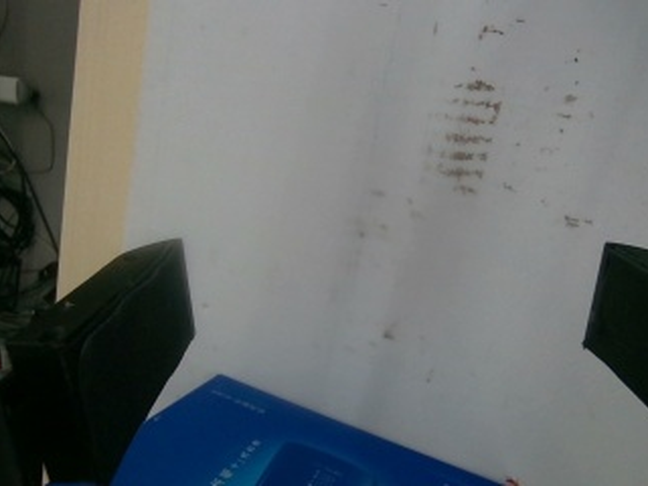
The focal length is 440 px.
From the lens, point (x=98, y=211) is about 0.415 metres away.
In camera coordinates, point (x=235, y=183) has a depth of 0.345 metres.
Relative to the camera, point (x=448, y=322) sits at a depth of 0.301 metres.
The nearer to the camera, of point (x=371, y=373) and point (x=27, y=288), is point (x=371, y=373).
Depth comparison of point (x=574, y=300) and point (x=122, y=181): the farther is point (x=122, y=181).
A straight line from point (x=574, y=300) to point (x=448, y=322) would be 0.081 metres long.
